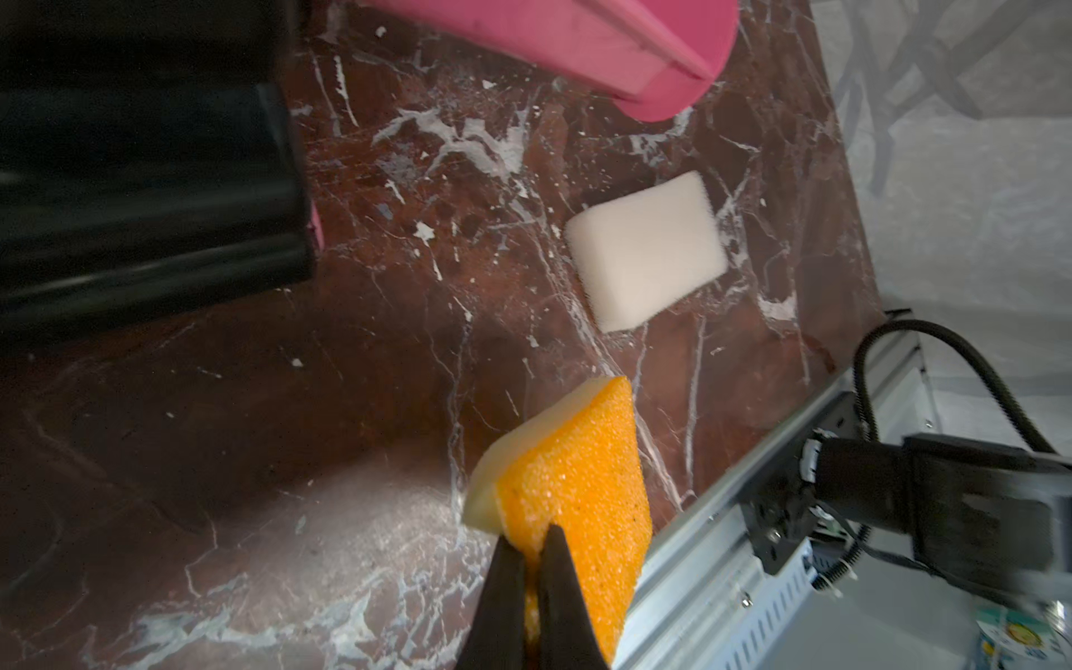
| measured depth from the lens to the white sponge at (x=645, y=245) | 9.2 inches |
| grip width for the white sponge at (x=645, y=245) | 2.7 inches |
